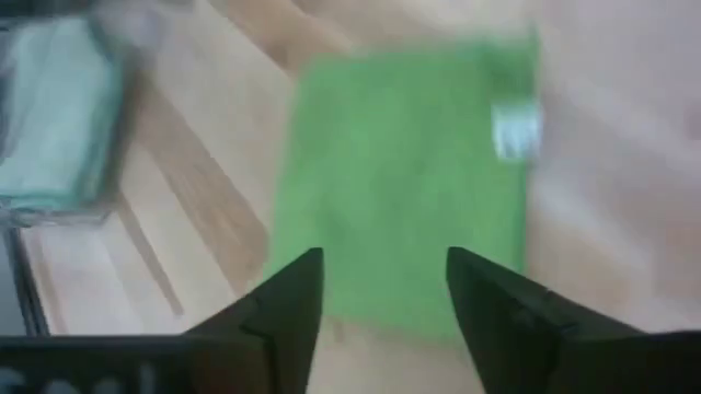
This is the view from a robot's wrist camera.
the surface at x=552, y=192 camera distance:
17.0 cm
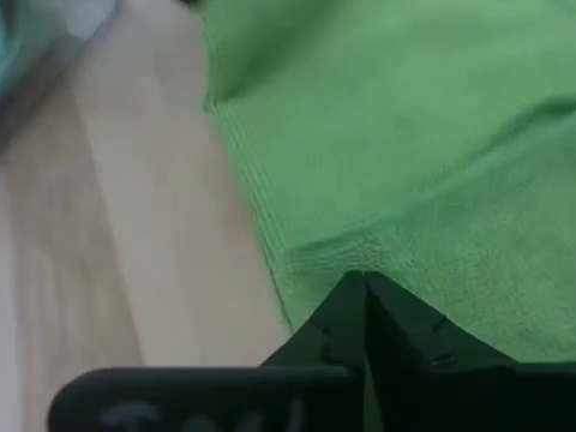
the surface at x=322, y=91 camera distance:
16.4 cm
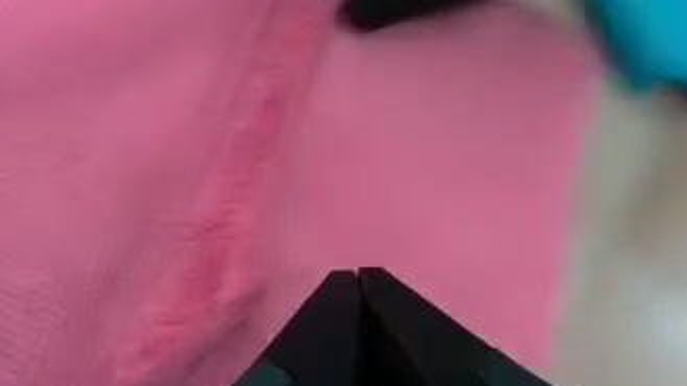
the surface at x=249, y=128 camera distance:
14.3 cm
